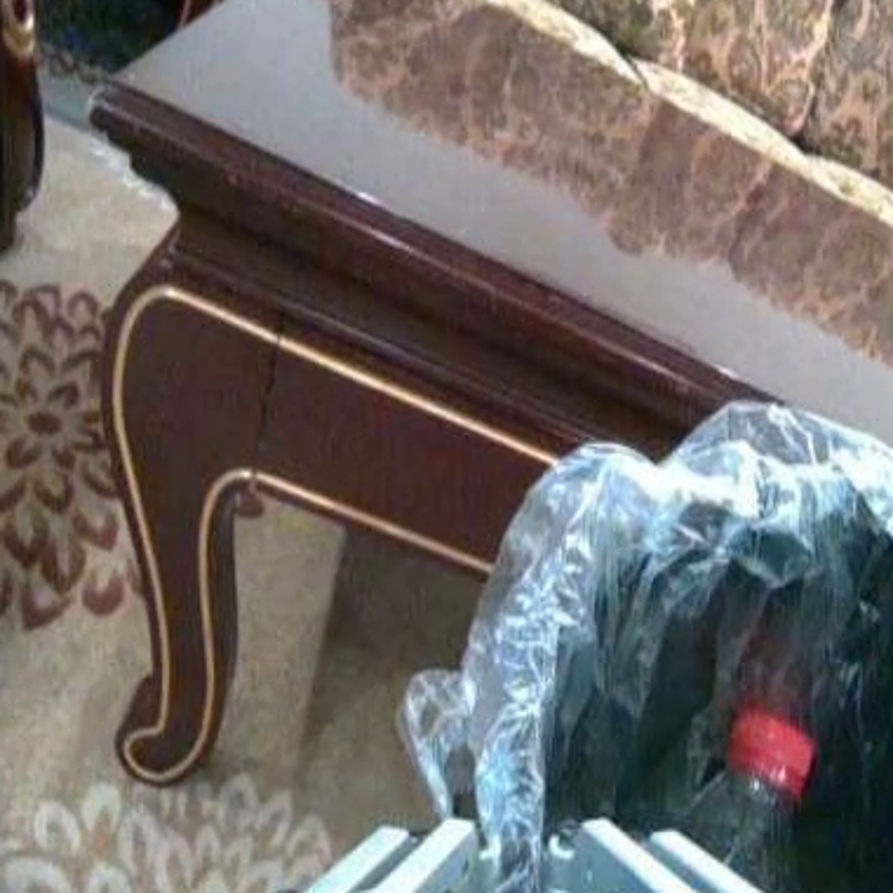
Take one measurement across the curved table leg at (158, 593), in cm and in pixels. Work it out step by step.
Actual size ≈ 38.8 cm
Edges: (135, 776), (196, 308)
Size in pixels = √((196 - 135)² + (776 - 308)²) = 472 px
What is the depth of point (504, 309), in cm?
51.1
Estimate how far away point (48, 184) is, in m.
1.364
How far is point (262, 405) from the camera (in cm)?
57.0
